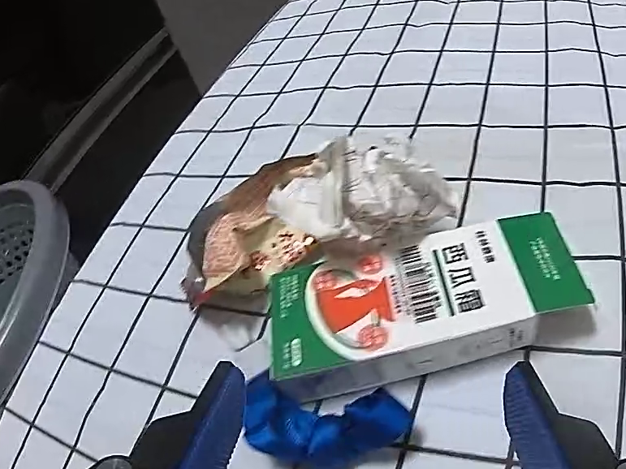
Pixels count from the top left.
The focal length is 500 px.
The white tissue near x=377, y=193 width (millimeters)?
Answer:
The span of the white tissue near x=377, y=193 from edge to edge is 37 mm.
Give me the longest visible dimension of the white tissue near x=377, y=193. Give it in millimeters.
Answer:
Physically, the white tissue near x=377, y=193 is about 71 mm in length.
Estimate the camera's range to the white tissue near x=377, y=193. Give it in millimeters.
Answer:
The distance from the camera to the white tissue near x=377, y=193 comes out to 177 mm.
